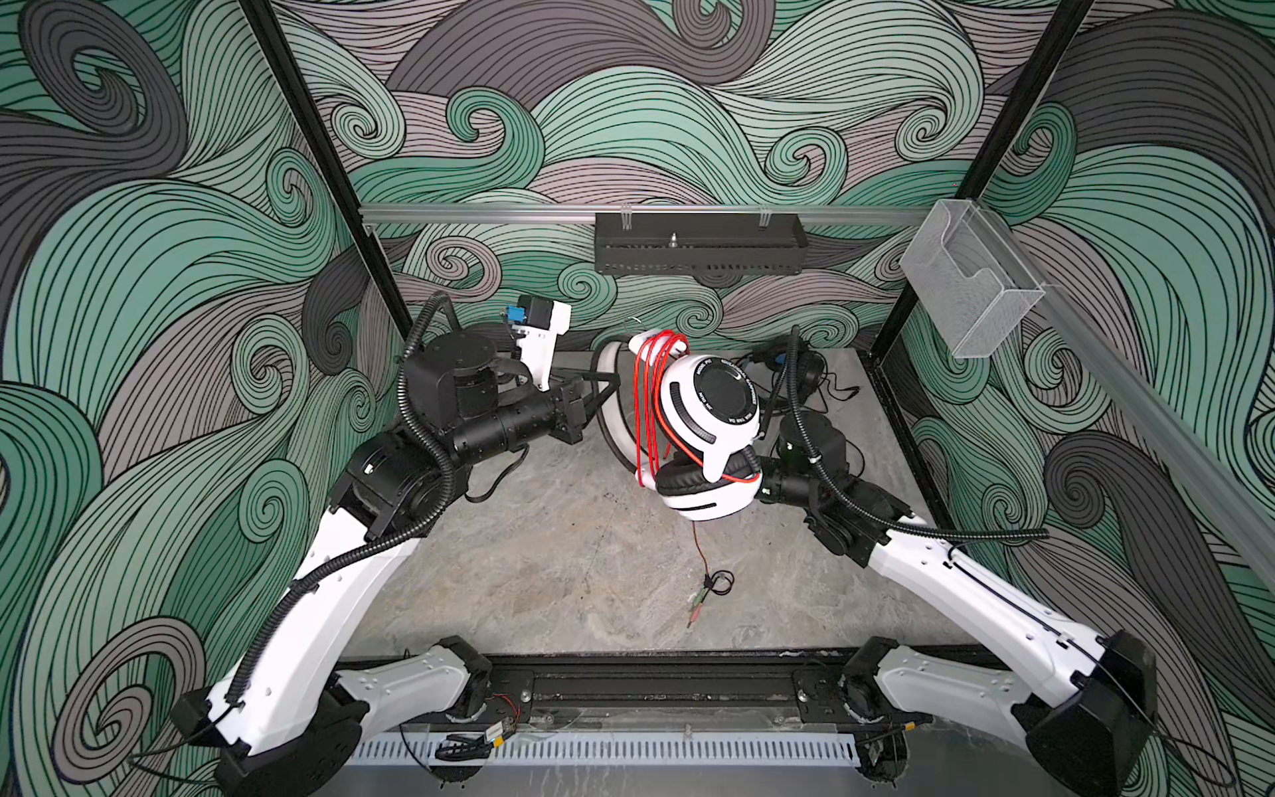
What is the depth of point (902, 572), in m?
0.50
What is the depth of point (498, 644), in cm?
80.3
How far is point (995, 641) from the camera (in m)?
0.44
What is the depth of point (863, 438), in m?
1.09
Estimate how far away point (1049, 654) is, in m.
0.41
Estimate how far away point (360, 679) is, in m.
0.50
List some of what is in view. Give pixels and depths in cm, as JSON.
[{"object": "black headphone cable", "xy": [856, 390], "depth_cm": 117.6}, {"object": "black perforated metal tray", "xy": [727, 244], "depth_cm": 98.9}, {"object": "black base rail", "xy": [815, 685], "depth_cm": 75.1}]
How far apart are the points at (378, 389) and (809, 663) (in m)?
1.01
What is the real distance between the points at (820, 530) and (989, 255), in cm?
67.0
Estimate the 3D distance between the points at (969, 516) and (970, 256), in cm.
51.9
